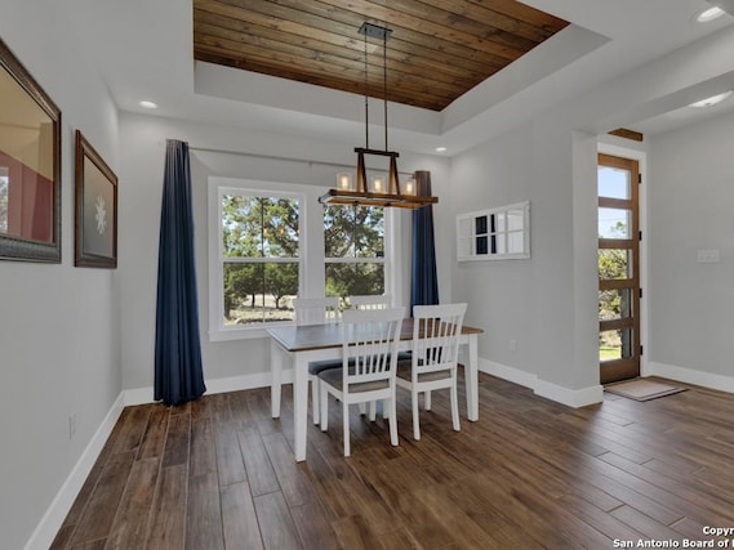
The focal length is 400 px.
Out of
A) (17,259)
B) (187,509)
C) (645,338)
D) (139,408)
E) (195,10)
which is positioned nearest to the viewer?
(17,259)

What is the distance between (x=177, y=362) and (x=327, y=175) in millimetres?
2422

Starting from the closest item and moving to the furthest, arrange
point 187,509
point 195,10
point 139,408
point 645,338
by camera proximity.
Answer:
1. point 187,509
2. point 195,10
3. point 139,408
4. point 645,338

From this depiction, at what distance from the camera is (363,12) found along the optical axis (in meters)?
2.71

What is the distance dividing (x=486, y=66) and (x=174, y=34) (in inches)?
97.0

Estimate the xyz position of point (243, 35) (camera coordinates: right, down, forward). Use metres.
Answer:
(-0.92, -1.78, 2.96)

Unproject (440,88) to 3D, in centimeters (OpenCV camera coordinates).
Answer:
(72, -182, 384)

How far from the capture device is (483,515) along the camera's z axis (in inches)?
76.5

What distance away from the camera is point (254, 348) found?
4121mm

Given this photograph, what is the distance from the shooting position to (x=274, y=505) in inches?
81.9

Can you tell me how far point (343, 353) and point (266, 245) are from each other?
204 centimetres

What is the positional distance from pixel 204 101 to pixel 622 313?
4.66 metres

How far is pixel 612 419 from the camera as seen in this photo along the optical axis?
3112 mm

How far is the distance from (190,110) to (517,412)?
3.90 meters

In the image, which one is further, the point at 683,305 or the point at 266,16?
the point at 683,305

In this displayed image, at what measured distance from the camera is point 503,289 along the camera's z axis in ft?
14.2

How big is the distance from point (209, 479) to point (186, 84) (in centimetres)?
284

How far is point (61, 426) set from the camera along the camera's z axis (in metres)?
2.01

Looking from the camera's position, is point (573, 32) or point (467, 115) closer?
point (573, 32)

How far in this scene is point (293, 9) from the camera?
268cm

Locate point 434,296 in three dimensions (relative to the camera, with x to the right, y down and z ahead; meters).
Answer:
(0.82, 0.27, 4.78)

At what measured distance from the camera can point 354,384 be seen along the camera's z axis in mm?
2704

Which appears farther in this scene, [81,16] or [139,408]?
[139,408]
